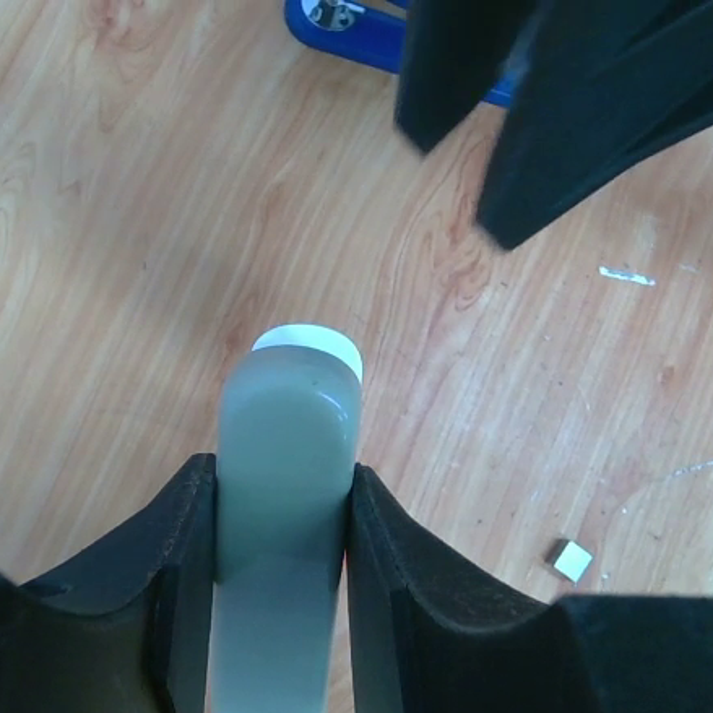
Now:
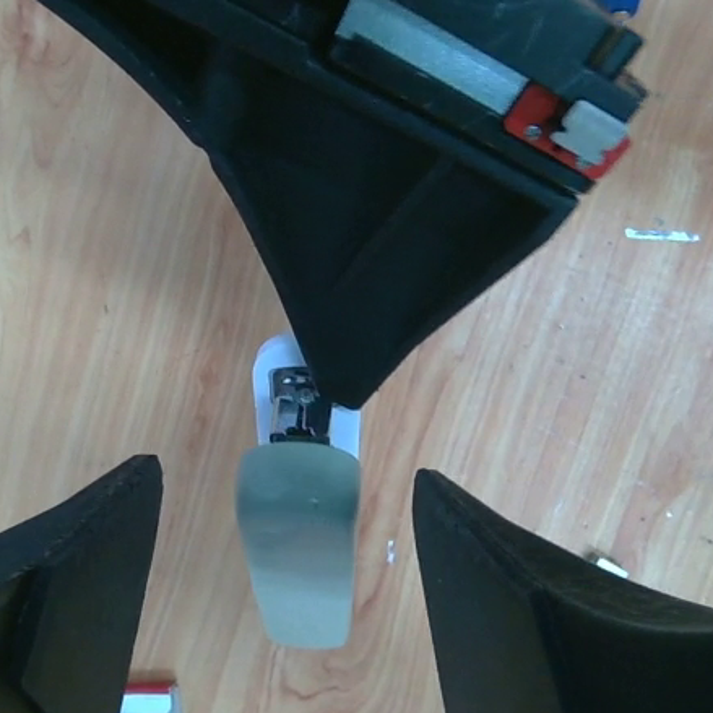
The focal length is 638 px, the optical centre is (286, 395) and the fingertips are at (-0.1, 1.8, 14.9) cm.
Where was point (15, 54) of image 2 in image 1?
[96, 32]
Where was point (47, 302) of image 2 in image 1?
[87, 252]
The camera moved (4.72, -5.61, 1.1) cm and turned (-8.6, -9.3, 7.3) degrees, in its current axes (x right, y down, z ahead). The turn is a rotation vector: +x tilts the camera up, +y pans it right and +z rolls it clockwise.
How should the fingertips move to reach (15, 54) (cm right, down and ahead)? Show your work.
In image 1: (96, 32)
Lens distortion: small
Without the rotation = (96, 32) rotated by (8.6, 9.3, -7.3) degrees = (139, -65)
Shift in x = 139 - 15 = 124 px
Pixels from centre = 139 - 286 = -147 px
Depth = (focal length * move right - pixels from centre * move ahead) / shift = (638 * 4.72 - (-147) * 1.1) / 124 = (3011.36 - (-161.7)) / 124 = 3173.06 / 124 = 25.6 cm
Right of the camera: about -11.0 cm
Down from the camera: about -13.9 cm
Offset = (right, down, depth) - fingertips = (-11.0, -13.9, 25.6) - (-0.1, 1.8, 14.9) = (-10.9, -15.7, 10.7) cm
Is that point where the fingertips would close? no
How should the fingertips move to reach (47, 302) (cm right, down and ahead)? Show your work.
In image 1: (87, 252)
Lens distortion: small
Without the rotation = (87, 252) rotated by (8.6, 9.3, -7.3) degrees = (168, 176)
Shift in y = 176 - 302 = -126 px
Pixels from centre = 176 - 395 = -219 px
Depth = (focal length * move down - pixels from centre * move ahead) / shift = (638 * (-5.61) - (-219) * 1.1) / (-126) = (-3579.18 - (-240.9)) / (-126) = -3338.28 / (-126) = 26.5 cm
Right of the camera = (x - centre x) * depth / focal length = (47 - 286) * 26.5 / 638 = -9.9 cm
Down from the camera = (y - centre y) * depth / focal length = (302 - 395) * 26.5 / 638 = -3.9 cm
Offset = (right, down, depth) - fingertips = (-9.9, -3.9, 26.5) - (-0.1, 1.8, 14.9) = (-9.8, -5.7, 11.6) cm
Is that point where the fingertips would close? no
